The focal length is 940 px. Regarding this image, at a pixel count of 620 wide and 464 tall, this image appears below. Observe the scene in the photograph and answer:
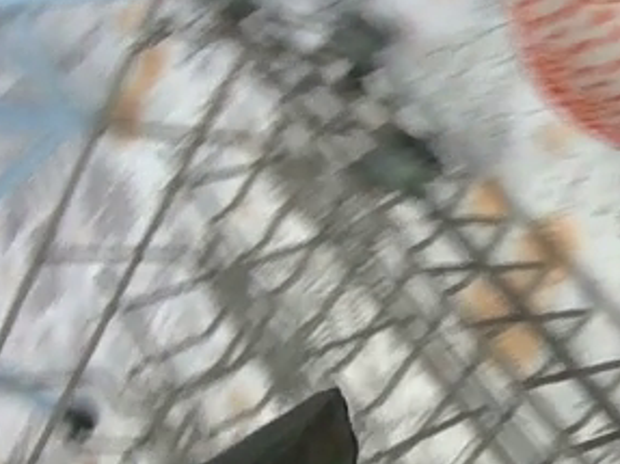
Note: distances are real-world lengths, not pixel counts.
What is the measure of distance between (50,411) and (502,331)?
39.2 centimetres

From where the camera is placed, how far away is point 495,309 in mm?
420

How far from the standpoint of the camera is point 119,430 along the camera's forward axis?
63.9cm

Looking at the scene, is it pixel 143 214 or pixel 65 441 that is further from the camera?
pixel 65 441

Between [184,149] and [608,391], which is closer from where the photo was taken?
[608,391]

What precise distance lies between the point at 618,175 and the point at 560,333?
73 millimetres

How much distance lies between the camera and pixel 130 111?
62.7 centimetres

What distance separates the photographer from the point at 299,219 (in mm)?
516

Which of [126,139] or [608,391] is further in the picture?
[126,139]

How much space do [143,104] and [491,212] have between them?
272 mm

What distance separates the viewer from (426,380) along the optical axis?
45.0 centimetres

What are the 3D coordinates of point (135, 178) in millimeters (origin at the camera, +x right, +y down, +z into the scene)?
(-103, -32, 625)

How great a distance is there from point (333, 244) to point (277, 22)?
0.126m

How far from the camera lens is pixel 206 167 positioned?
57.4cm

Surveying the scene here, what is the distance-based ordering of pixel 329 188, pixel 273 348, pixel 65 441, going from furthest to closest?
pixel 65 441
pixel 273 348
pixel 329 188

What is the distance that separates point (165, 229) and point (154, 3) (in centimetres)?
13.7

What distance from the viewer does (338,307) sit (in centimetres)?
49.5

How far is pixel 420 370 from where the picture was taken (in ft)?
1.488

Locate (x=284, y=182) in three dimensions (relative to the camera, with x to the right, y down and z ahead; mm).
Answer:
(-12, -26, 524)

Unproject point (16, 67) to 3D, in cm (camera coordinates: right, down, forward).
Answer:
(-19.6, -11.2, 72.6)

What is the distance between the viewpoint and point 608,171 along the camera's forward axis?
379 mm

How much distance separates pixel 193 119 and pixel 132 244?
9.6 centimetres

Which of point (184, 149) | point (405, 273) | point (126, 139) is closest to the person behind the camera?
point (405, 273)
